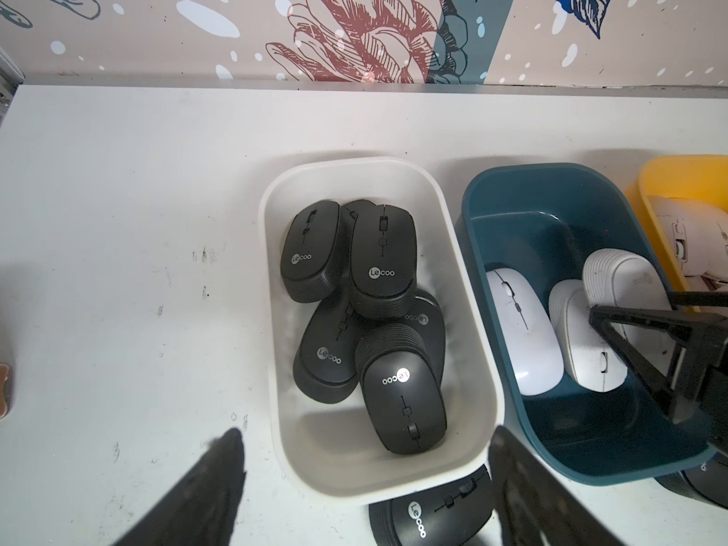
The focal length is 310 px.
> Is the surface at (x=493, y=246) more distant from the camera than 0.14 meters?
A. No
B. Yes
B. Yes
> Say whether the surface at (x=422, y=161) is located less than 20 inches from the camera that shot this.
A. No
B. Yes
B. Yes
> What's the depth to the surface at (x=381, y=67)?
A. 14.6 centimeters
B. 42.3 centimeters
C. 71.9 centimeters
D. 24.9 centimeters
B. 42.3 centimeters
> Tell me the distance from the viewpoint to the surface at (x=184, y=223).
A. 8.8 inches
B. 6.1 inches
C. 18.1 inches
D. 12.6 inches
D. 12.6 inches
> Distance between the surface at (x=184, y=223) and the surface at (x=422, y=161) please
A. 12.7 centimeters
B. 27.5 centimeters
B. 27.5 centimeters
